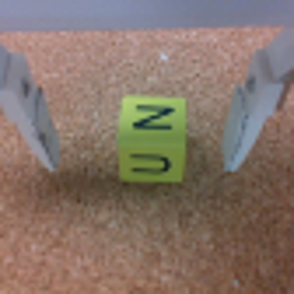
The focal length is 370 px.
[request] What width must the gripper clear to close on the block in m? Leave out the unit.
[reply] 0.033
[request] Depth reading at the block in m? Leave out the unit.
[reply] 0.181
